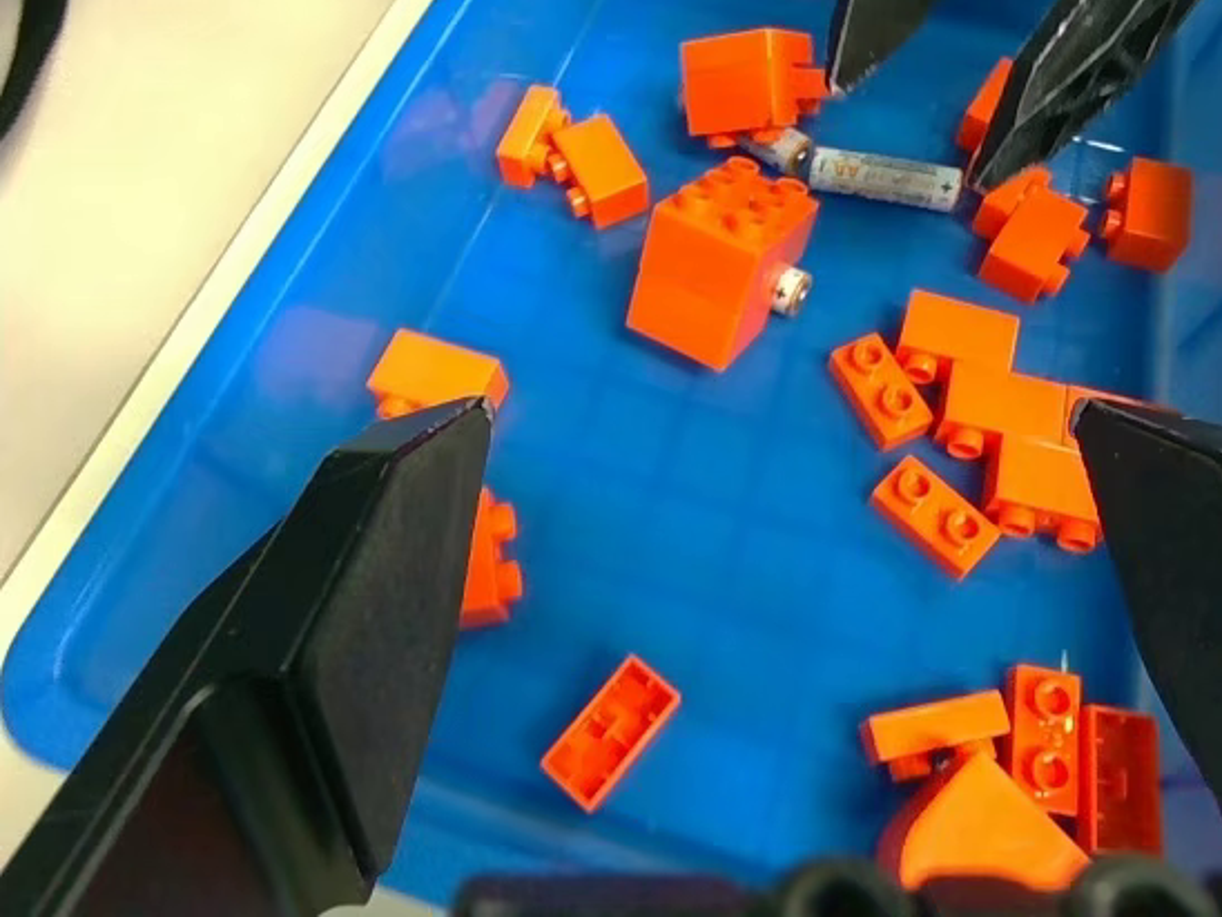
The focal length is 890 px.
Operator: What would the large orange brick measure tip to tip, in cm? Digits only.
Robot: 5.3
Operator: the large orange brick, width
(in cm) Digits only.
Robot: 3.6
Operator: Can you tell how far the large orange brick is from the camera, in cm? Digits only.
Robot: 20.3
